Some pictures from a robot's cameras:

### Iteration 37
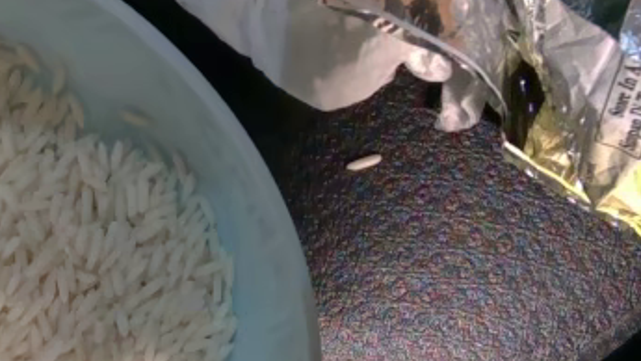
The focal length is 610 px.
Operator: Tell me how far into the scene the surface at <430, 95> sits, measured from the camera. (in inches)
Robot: about 4.8 in
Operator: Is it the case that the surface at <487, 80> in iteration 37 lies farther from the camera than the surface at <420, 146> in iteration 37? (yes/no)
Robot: no

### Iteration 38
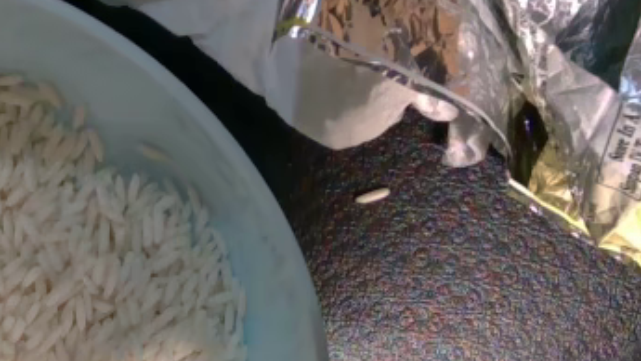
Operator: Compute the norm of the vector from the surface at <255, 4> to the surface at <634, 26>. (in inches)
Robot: about 2.4 in
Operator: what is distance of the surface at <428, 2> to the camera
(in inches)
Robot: about 3.2 in
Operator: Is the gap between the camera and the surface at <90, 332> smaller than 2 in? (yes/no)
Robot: no

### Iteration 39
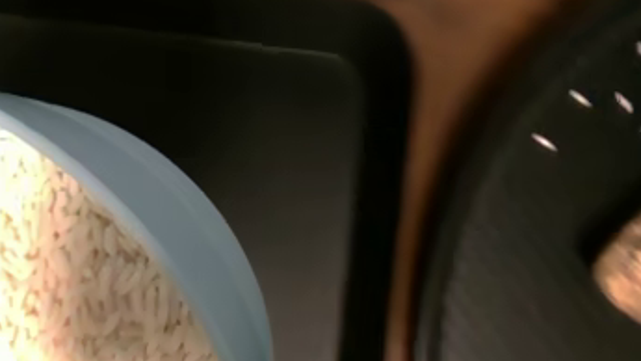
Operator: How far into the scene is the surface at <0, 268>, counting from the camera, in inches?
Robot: about 4.6 in
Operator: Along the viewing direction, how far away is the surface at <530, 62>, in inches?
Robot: about 10.0 in
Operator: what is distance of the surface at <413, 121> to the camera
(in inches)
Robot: about 9.9 in

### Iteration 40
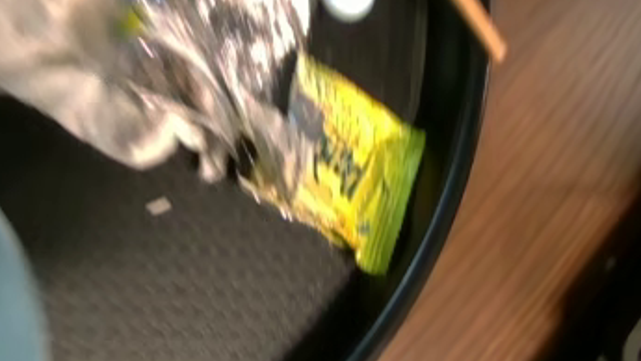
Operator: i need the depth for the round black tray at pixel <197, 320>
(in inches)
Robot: about 7.4 in
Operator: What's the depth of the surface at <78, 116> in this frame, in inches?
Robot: about 6.0 in
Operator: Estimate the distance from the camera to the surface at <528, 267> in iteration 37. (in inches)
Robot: about 5.1 in
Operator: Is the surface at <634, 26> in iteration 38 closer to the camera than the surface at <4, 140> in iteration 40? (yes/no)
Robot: yes

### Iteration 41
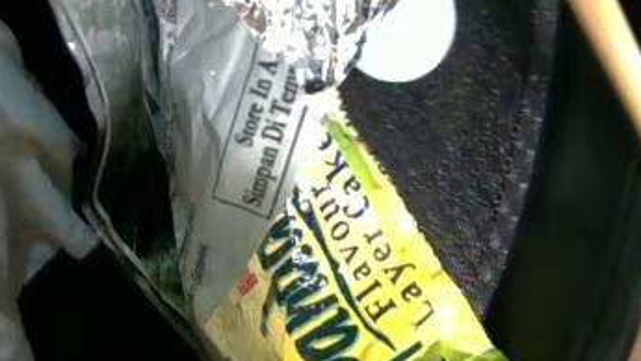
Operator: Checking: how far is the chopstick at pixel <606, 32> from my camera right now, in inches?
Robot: about 4.0 in
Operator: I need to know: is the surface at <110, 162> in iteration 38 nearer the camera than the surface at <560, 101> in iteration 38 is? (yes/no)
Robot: no

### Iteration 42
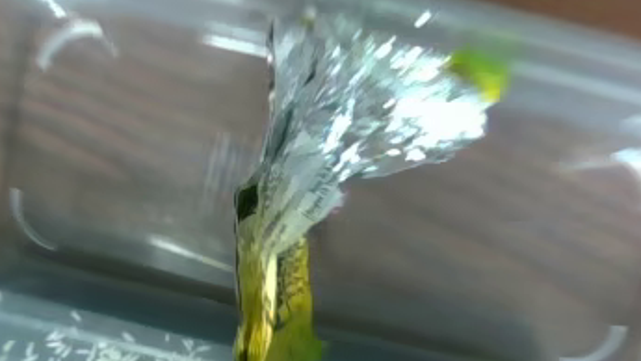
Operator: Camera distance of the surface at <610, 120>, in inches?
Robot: about 11.2 in
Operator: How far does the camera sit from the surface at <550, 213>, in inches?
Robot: about 11.2 in
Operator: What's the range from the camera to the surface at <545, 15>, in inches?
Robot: about 11.0 in
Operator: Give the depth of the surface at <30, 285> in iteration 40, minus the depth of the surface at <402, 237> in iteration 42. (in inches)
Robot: -4.5 in
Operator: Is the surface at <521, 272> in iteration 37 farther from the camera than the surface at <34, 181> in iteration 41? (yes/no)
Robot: yes
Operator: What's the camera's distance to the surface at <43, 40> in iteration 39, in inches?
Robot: about 9.1 in
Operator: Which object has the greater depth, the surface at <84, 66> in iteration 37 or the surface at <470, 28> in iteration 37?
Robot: the surface at <84, 66> in iteration 37
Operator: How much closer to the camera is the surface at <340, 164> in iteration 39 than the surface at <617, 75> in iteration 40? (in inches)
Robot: 2.1 in
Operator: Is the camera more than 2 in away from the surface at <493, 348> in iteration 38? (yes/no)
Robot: yes
